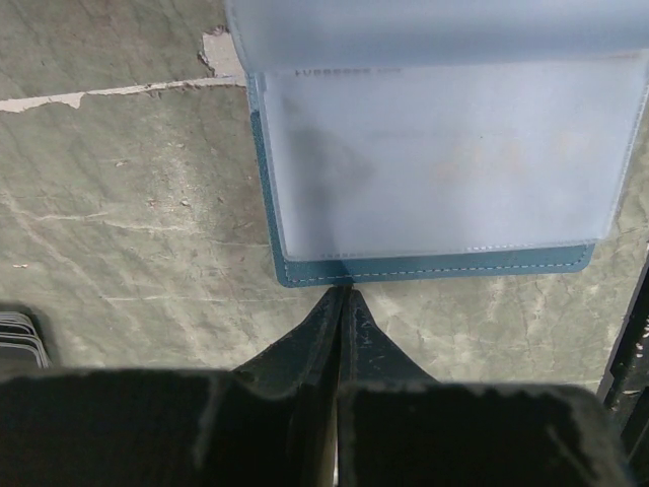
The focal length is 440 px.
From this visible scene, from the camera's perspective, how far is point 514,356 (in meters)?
0.174

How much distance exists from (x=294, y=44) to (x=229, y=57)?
0.054 feet

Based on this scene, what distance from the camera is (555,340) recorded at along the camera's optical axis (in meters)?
0.169

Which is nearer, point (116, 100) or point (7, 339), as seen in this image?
point (116, 100)

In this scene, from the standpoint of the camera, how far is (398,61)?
0.117 m

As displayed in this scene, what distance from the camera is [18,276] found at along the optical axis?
0.149 m

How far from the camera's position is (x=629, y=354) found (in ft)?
0.575

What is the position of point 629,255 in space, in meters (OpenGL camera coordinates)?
(0.108, -0.004, -0.145)

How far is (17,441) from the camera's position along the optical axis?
1.28 inches

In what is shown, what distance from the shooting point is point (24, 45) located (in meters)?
0.109

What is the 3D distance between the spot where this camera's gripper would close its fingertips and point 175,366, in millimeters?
75

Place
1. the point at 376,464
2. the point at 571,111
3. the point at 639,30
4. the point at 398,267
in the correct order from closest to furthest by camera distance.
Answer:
1. the point at 376,464
2. the point at 639,30
3. the point at 571,111
4. the point at 398,267

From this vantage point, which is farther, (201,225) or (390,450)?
(201,225)

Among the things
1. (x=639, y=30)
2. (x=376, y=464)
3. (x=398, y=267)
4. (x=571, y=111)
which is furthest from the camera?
(x=398, y=267)

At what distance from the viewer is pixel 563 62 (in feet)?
0.373

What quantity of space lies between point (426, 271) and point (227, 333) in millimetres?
76

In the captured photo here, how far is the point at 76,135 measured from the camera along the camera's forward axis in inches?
4.79

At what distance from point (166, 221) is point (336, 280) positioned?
0.183 feet

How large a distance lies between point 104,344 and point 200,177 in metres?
0.082

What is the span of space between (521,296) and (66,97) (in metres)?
0.154

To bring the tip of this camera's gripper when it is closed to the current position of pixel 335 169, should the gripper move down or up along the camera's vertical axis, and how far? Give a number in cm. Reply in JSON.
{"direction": "up", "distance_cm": 4.0}

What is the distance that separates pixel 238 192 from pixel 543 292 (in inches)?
4.44

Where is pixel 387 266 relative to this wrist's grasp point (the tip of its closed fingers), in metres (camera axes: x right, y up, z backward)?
(0.014, 0.011, 0.003)

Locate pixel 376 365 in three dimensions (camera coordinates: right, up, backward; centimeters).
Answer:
(1.0, -2.3, -8.2)

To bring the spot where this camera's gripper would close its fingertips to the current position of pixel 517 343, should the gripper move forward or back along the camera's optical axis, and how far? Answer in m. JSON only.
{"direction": "forward", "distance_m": 0.021}

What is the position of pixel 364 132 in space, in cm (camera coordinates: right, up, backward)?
(1.2, 3.3, -12.8)
